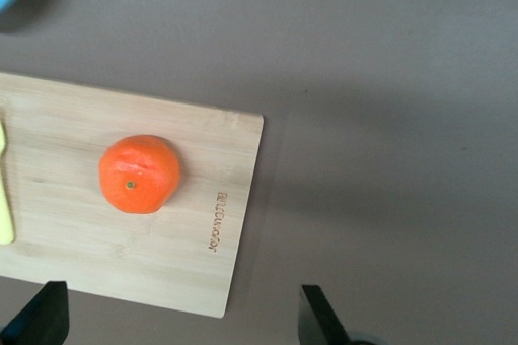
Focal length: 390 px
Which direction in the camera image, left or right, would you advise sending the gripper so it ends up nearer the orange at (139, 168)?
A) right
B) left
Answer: B)
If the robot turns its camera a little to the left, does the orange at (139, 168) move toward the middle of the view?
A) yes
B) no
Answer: A)
